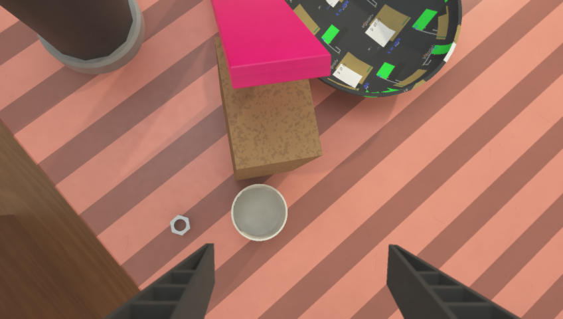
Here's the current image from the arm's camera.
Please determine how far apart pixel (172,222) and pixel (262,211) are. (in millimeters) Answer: ~81 mm
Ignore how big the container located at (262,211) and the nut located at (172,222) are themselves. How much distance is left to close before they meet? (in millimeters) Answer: ~38 mm
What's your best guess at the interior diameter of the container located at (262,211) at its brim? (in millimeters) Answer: ~45 mm
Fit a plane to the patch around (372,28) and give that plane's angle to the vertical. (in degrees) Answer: ~90°
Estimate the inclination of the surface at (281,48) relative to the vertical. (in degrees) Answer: ~42°
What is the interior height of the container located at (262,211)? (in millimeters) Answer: ~33 mm
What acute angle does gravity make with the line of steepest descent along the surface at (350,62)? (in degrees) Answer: ~63°
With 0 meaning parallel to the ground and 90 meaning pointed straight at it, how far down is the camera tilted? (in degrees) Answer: ~81°
